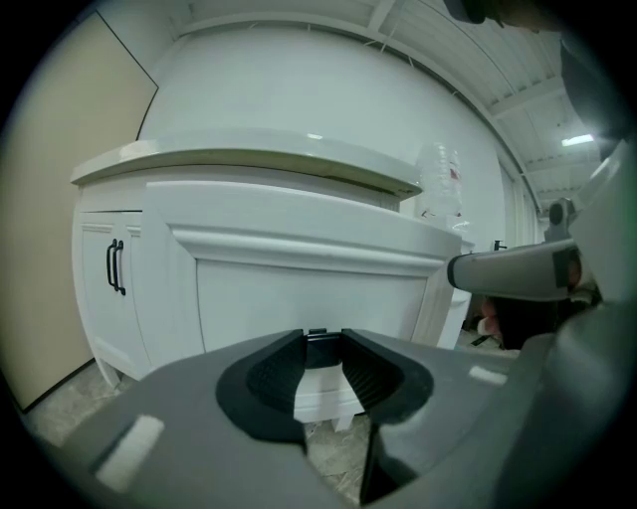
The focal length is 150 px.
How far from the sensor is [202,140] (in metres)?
0.172

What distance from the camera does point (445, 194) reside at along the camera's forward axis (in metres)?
0.624

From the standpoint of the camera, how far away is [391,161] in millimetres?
231

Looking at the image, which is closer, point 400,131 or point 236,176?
point 236,176

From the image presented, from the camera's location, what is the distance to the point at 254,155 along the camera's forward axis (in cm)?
20.2

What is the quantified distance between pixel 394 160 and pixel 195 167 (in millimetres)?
367

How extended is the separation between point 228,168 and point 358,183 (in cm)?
24.1

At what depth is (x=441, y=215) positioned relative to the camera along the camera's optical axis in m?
0.664

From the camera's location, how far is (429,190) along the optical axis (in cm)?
68.4

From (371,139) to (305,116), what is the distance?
15.87 inches

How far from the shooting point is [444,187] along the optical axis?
620 millimetres

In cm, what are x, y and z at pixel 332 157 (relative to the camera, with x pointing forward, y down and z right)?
(21.4, -15.4, 2.1)

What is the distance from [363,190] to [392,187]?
0.057 m

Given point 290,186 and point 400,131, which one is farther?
point 400,131

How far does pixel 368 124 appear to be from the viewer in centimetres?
72.1

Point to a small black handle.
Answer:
(317, 338)

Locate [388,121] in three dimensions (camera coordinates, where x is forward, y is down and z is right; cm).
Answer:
(74.3, -87.4, 45.3)
